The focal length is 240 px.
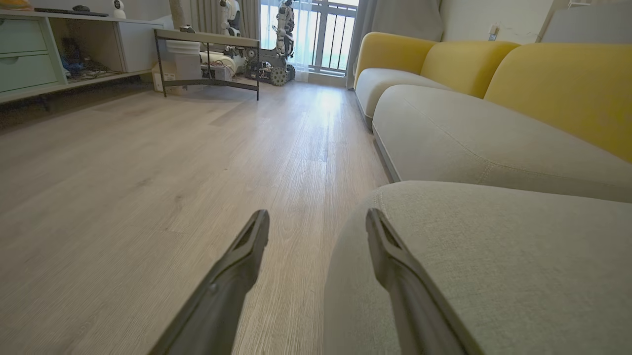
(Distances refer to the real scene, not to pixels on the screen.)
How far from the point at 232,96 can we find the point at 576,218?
228.1 cm

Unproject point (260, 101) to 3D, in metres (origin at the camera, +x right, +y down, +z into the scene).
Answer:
(-0.478, -0.660, 2.149)

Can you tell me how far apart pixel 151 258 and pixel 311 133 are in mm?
1138

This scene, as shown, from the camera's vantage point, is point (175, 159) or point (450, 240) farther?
point (175, 159)

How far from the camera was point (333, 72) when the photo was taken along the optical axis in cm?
348.2

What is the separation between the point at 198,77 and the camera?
2119 mm

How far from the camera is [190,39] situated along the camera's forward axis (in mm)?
1713

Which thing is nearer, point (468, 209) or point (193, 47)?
point (468, 209)

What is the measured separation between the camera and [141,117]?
57.87 inches

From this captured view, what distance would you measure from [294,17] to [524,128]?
9.515 ft

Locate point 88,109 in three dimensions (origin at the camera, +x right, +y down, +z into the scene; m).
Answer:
(-1.416, -0.416, 1.482)

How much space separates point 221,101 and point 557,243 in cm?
214.0

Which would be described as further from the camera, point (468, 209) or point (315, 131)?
point (315, 131)

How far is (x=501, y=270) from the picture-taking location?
0.651 feet

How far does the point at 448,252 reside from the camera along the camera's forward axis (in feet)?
0.730

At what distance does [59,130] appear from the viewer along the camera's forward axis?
1.185 meters

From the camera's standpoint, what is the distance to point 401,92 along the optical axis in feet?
3.876

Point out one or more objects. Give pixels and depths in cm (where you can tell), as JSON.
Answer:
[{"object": "cabinet", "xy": [29, 58]}, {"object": "low table", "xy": [207, 39]}, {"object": "seat", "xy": [493, 256], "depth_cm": 21.3}]
